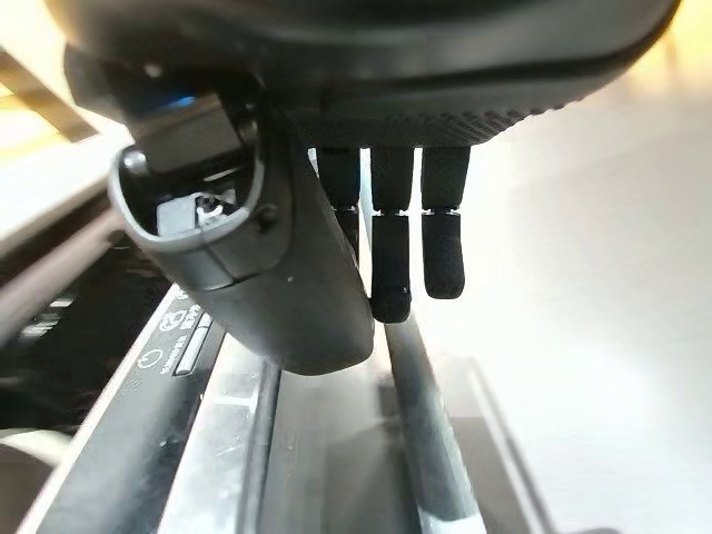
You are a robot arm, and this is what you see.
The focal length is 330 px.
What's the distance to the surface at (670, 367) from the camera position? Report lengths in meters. 0.181 m.
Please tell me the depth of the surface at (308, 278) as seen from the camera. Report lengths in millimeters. 67 mm.
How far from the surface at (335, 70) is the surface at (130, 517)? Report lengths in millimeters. 108 mm.
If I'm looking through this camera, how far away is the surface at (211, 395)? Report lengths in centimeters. 9.8 cm.
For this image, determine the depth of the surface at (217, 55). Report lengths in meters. 0.045 m.
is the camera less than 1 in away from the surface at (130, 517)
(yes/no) No.
